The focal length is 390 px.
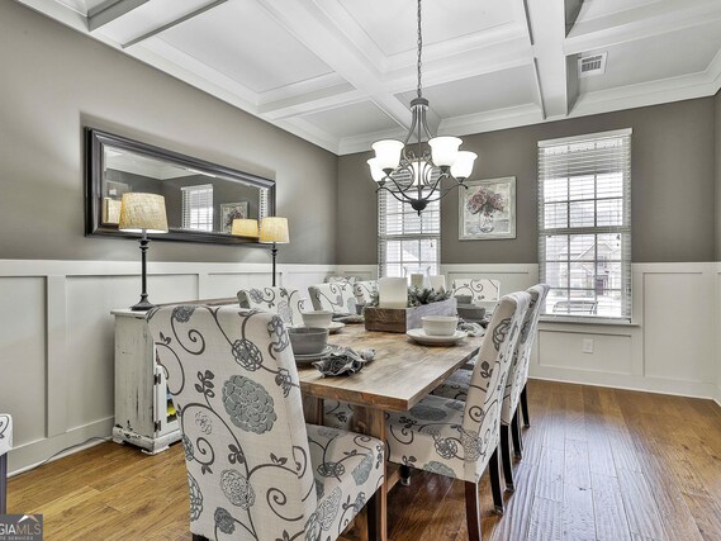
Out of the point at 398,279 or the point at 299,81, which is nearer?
the point at 398,279

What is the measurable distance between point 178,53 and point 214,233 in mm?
1293

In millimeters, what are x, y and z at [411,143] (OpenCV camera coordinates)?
(573, -1423, 4408)

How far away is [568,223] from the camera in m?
3.60

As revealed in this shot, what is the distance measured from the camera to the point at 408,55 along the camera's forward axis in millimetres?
2865

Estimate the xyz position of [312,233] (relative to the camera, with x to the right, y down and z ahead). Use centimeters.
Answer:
(-53, -41, 439)

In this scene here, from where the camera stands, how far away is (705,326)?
10.3ft

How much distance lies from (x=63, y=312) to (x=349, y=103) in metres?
2.55

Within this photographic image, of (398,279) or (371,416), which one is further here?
(398,279)

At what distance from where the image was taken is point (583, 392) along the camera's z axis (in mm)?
3334

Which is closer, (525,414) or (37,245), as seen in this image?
(37,245)

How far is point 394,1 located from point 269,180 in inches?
74.2

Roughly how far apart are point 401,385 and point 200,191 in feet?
8.17

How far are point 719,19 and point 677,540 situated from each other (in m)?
2.70

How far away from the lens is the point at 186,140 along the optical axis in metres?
2.96

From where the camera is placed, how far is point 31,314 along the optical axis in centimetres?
214

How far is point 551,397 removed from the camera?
3.23 m

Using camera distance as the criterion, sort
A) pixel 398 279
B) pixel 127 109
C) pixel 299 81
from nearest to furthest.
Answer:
pixel 398 279, pixel 127 109, pixel 299 81

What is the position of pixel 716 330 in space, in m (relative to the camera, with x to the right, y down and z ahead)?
(2.83, 0.47, 3.07)

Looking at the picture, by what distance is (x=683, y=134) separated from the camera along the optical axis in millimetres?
3209

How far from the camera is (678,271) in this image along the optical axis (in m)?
3.22

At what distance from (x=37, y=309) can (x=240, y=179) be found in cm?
172

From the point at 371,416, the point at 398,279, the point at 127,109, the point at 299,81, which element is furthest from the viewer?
the point at 299,81
